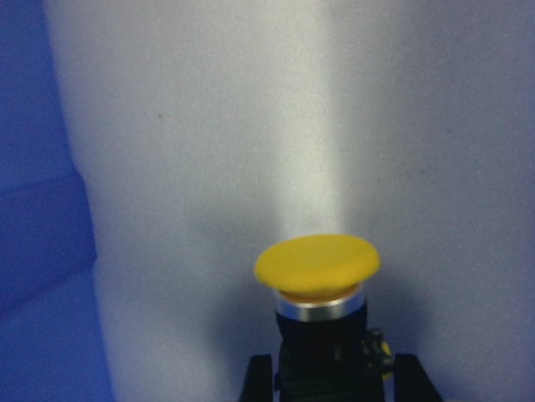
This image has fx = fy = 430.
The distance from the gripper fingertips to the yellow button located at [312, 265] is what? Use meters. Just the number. 0.052
